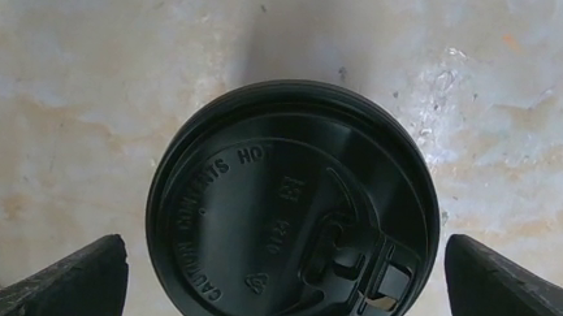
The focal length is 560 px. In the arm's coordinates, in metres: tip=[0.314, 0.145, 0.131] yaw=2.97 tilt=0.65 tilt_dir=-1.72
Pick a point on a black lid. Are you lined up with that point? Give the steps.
Black lid: pixel (294, 202)
Going straight down, the gripper lands at: (287, 227)
Offset right in the picture: about 0.003 m
Offset up in the picture: about 0.008 m
Picture right, in the arm's axes = (cos(yaw), sin(yaw)) = (cos(2.97), sin(2.97)) = (-0.985, 0.171)
Picture up, in the arm's axes = (-sin(yaw), cos(yaw)) = (-0.171, -0.985)
Move = offset right * picture right + offset up * picture up = 0.003 * (-0.985, 0.171) + 0.008 * (-0.171, -0.985) = (-0.004, -0.007) m
Goal = tip + move = (0.314, 0.145) + (-0.004, -0.007) = (0.310, 0.138) m
Length of the move = sqrt((-0.004)^2 + (-0.007)^2) = 0.008 m
Lined up (within 0.02 m)? 0.008 < 0.02, so yes
